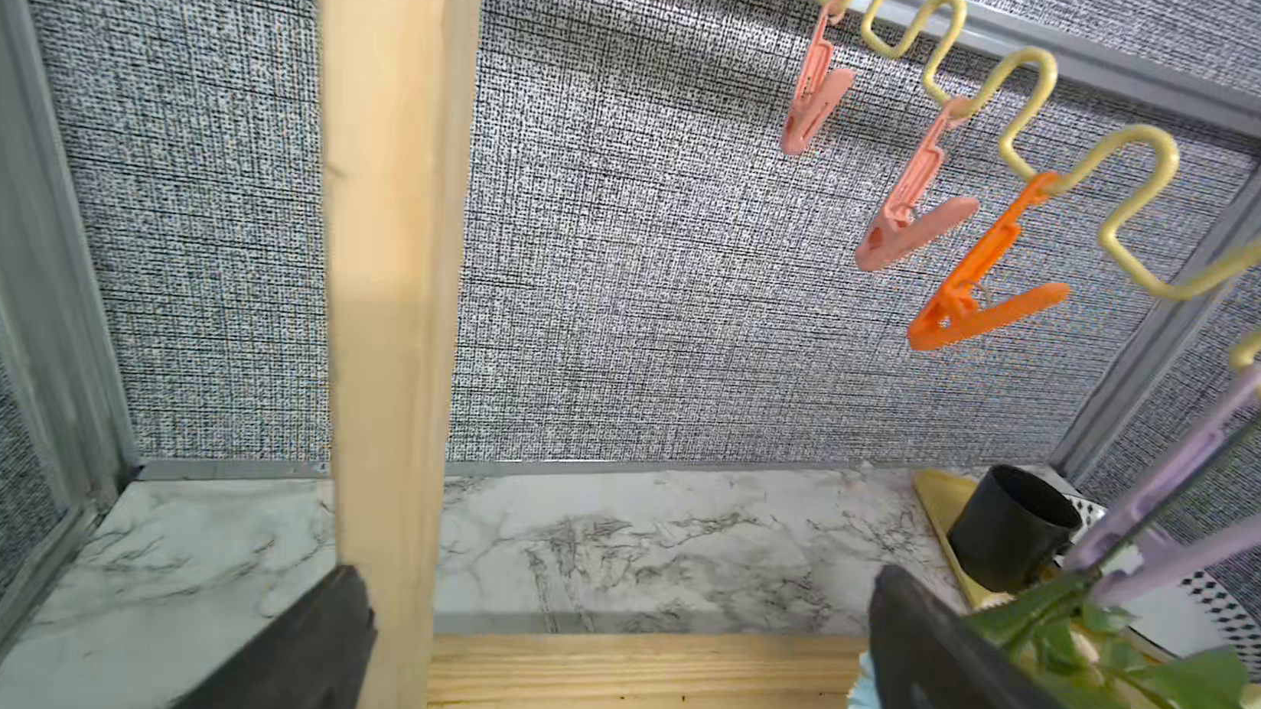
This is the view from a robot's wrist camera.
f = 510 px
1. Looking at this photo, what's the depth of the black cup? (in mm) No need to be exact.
489 mm
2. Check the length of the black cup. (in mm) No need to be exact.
119 mm
